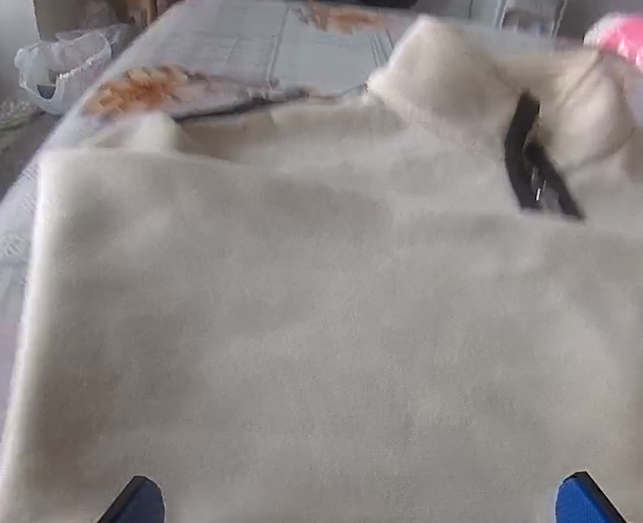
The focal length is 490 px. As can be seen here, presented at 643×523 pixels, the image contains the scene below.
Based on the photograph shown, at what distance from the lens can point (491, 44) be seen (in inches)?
18.53

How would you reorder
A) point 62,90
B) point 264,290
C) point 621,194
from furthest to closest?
point 62,90 → point 621,194 → point 264,290

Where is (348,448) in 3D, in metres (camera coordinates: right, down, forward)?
(0.007, 0.051, 0.127)

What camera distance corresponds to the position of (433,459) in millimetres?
127

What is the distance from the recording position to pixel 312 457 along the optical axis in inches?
4.90

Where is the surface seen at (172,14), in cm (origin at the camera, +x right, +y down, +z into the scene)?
(-16.4, -27.5, 46.9)

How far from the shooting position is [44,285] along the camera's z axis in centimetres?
15.7

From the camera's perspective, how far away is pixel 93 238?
174 mm

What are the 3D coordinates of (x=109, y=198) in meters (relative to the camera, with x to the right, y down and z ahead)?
(-0.090, -0.029, 0.194)

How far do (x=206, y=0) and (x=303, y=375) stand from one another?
20.12 inches

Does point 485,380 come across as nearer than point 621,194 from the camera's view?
Yes

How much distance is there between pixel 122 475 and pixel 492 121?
0.849ft

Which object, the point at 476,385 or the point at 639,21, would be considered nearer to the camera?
the point at 476,385

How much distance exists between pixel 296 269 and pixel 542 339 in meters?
0.095

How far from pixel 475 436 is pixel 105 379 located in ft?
0.382

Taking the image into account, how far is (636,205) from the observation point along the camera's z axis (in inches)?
10.11

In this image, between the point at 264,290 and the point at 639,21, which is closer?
the point at 264,290

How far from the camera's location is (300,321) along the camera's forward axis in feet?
0.534

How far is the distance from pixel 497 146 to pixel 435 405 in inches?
7.03

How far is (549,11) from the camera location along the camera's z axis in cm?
150.2

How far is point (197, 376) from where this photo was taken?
143mm

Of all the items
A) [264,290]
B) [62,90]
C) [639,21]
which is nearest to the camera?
[264,290]

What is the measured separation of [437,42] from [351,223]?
0.144 meters
